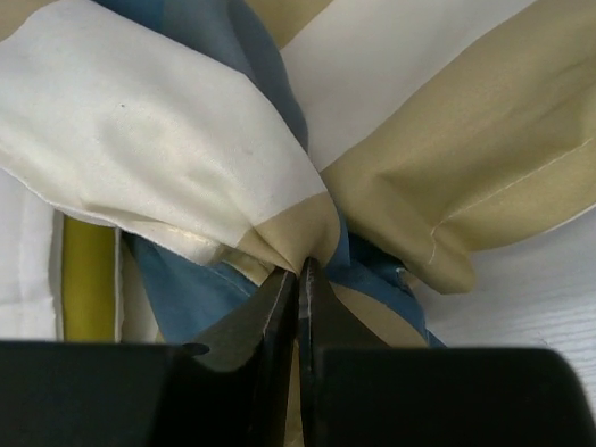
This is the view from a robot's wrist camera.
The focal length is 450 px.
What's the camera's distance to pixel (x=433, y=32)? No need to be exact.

About 25 cm

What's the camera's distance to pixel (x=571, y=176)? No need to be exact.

About 19 cm

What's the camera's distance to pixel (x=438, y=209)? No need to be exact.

About 21 cm

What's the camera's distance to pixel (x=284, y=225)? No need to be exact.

About 15 cm

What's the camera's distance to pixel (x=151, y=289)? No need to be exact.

About 29 cm

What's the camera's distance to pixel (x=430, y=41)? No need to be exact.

About 25 cm

